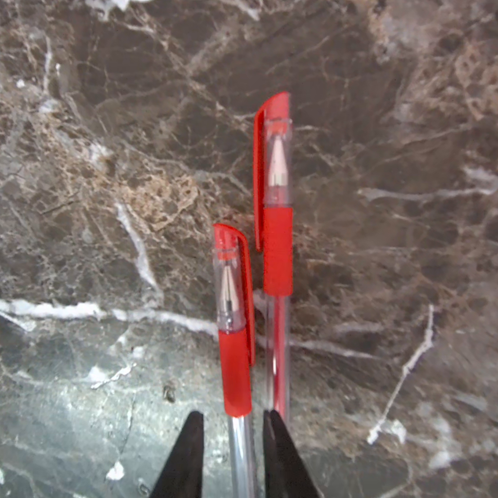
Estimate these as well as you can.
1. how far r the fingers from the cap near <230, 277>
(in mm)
The gap is 38 mm.
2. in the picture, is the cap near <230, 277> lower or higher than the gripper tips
The cap near <230, 277> is higher in the picture.
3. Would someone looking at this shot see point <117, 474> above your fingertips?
No.
